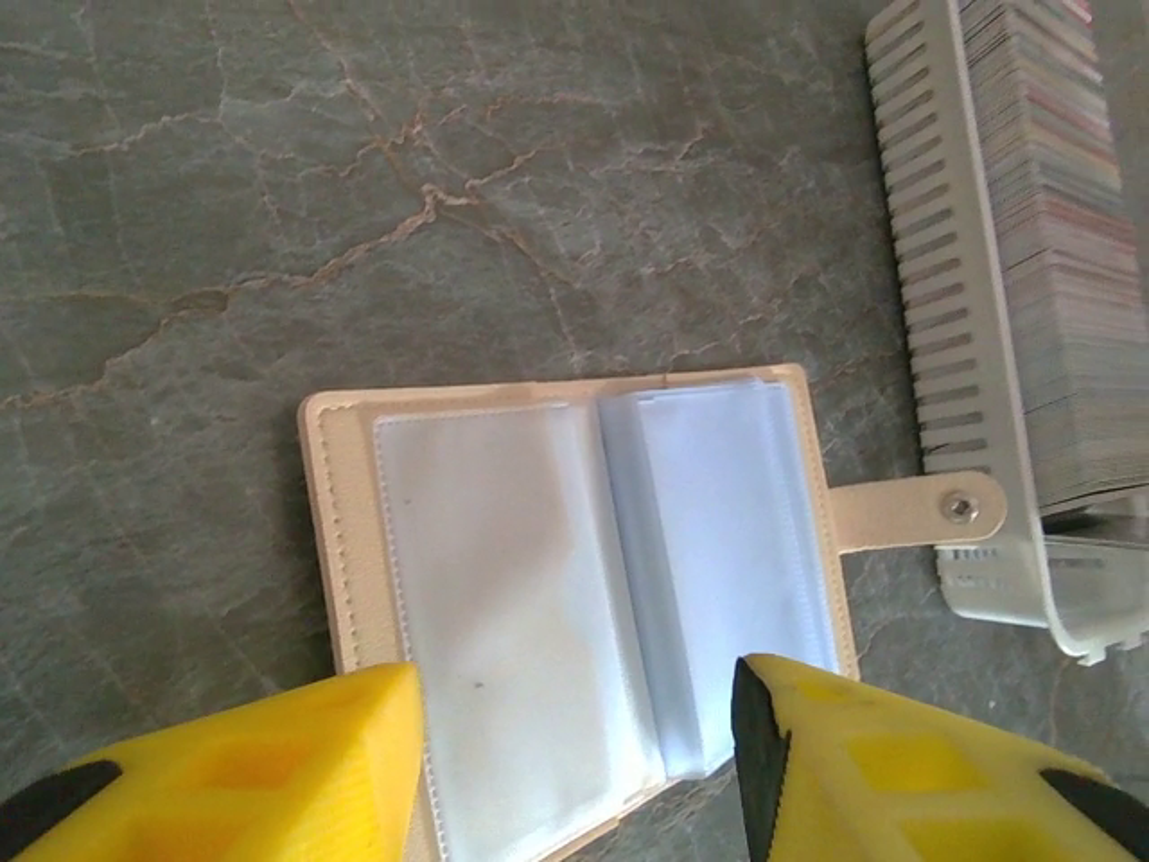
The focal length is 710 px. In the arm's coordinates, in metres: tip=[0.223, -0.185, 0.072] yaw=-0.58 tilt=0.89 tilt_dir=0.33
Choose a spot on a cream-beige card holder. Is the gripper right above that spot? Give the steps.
Cream-beige card holder: at (577, 548)
Spot straight below the gripper: (406, 660)
Error right in the image ≈ 0.043 m
Error up in the image ≈ 0.022 m
Image right, in the arm's axes = (cos(yaw), sin(yaw)) = (cos(-0.58), sin(-0.58)) = (0.836, -0.548)
Image up, in the arm's axes = (-sin(yaw), cos(yaw)) = (0.548, 0.836)
Move = error right · image right + error up · image up = 0.043 · (0.836, -0.548) + 0.022 · (0.548, 0.836) = (0.048, -0.005) m
Target = tip + move = (0.223, -0.185) + (0.048, -0.005) = (0.271, -0.190) m
Distance to move = √(0.048² + (-0.005)²) = 0.048 m
Lined up (within 0.02 m)? 0.048 ≥ 0.02, so no
